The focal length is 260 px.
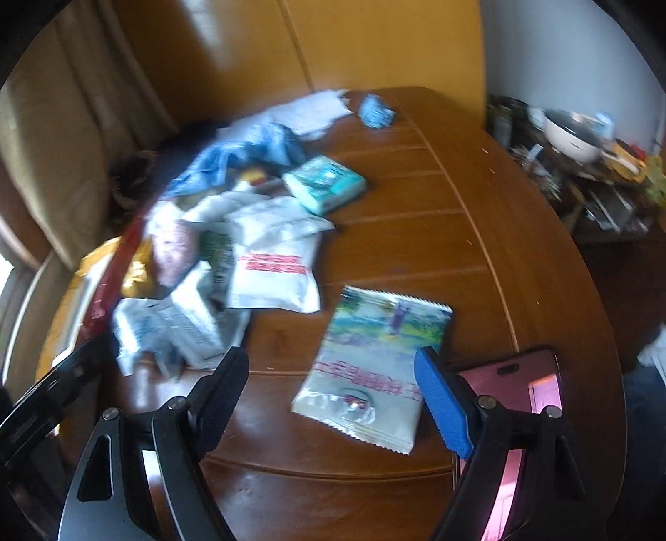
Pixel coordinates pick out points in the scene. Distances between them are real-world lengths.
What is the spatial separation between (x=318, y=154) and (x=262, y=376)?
282 mm

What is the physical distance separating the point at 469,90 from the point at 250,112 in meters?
0.57

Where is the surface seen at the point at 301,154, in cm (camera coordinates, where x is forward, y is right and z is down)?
(29.0, -3.8, -15.7)

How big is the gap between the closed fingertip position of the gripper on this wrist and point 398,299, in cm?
6.2

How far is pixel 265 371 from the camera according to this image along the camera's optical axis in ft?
0.52

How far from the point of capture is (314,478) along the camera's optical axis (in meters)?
0.11

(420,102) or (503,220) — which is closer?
(503,220)

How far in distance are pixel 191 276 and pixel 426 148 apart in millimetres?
296

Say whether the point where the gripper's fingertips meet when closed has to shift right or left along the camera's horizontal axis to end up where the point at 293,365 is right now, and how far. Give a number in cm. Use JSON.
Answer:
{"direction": "left", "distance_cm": 2.6}

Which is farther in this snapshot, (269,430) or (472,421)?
(269,430)

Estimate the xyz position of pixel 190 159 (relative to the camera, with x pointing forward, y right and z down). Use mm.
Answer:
(471, -321, -276)

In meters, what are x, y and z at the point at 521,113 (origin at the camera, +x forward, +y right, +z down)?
(0.744, 0.878, -0.773)

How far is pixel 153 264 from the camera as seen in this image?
17.9 centimetres

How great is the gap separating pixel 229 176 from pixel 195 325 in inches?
7.28

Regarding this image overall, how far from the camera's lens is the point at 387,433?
4.67 inches

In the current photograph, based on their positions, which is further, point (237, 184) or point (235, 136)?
point (235, 136)

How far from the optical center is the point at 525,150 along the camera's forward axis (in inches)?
28.98

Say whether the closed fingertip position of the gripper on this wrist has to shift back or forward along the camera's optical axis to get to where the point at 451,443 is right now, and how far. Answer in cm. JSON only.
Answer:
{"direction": "back", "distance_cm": 6.3}

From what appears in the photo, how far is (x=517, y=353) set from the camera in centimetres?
12.5

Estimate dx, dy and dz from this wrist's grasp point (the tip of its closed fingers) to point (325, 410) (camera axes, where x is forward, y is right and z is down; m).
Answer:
(0.005, -0.005, 0.039)

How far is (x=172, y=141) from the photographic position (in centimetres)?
49.8

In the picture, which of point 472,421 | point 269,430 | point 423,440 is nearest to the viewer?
point 472,421

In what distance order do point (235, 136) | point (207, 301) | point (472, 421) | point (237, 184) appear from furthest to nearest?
point (235, 136) → point (237, 184) → point (207, 301) → point (472, 421)

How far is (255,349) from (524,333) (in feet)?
0.61

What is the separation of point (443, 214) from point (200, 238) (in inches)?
8.27

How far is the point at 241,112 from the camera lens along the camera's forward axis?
1.756ft

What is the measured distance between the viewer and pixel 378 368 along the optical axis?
0.466 ft
